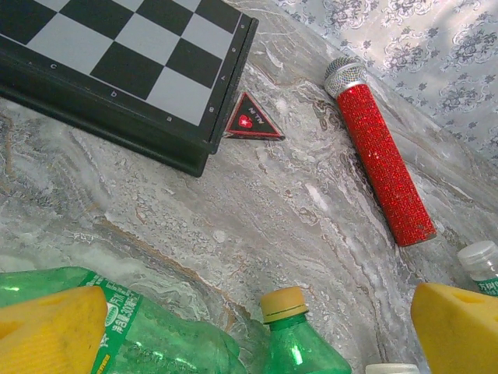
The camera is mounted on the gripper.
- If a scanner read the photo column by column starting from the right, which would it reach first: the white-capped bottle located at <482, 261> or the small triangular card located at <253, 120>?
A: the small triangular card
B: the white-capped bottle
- B
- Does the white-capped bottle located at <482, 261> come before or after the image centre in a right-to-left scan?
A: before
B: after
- A
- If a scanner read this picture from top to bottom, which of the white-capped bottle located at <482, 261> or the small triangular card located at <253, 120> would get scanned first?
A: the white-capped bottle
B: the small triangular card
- B
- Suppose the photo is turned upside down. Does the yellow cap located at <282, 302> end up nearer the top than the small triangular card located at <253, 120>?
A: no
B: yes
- B
